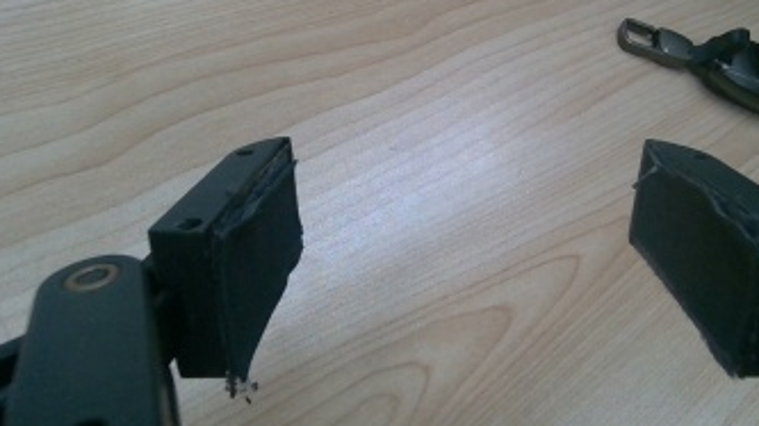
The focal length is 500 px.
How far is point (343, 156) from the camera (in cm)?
18.7
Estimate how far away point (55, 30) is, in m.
0.174
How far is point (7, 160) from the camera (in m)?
0.151
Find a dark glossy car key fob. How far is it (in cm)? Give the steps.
Position in the image: (741, 69)
Endpoints: (720, 92), (748, 32)
Span in pixels = √((748 - 720)² + (92 - 32)²) = 66 px
Actual span ≈ 3.7 cm
Distance from the camera = focal length · actual span / span in pixels = 500 · 3.7 / 66 = 28.0 cm
